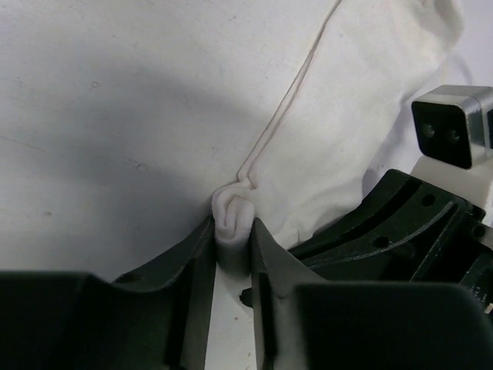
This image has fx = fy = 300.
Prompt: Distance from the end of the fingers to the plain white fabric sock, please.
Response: about 0.138 m

